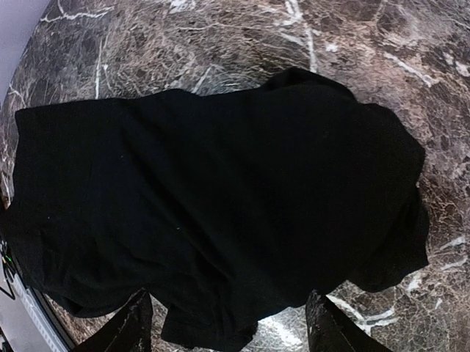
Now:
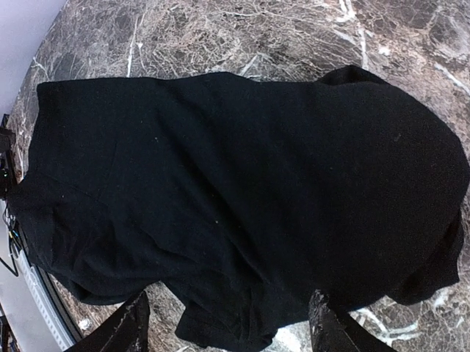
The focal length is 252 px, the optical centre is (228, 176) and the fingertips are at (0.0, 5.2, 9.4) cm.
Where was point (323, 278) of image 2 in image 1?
[280, 272]
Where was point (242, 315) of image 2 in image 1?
[214, 314]
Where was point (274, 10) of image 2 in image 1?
[224, 21]
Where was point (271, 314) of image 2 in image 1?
[240, 311]
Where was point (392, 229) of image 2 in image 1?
[336, 222]
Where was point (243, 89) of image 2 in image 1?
[191, 105]
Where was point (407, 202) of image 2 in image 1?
[346, 193]
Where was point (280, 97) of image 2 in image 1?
[222, 109]
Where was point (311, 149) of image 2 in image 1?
[251, 154]
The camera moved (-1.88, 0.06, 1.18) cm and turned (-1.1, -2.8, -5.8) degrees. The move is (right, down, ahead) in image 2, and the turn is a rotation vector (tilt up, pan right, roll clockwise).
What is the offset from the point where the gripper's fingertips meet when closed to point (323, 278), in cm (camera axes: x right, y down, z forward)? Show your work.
In image 1: (280, 272)
Lens distortion: too large to triangulate
Estimated depth ≈ 10.6 cm
Right of the camera ≈ 4.5 cm
Down from the camera ≈ 4.8 cm
Offset = (right, down, depth) - fingertips = (4.5, 4.8, 10.6) - (0.0, 5.2, 9.4) = (4.5, -0.4, 1.2) cm
Would the fingertips close on that exact spot? maybe
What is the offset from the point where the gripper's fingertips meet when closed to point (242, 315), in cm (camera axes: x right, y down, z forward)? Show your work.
In image 1: (214, 314)
Lens distortion: too large to triangulate
Estimated depth ≈ 14.5 cm
Right of the camera ≈ 0.9 cm
Down from the camera ≈ 9.0 cm
Offset = (right, down, depth) - fingertips = (0.9, 9.0, 14.5) - (0.0, 5.2, 9.4) = (0.9, 3.8, 5.1) cm
Would the fingertips close on that exact spot? no
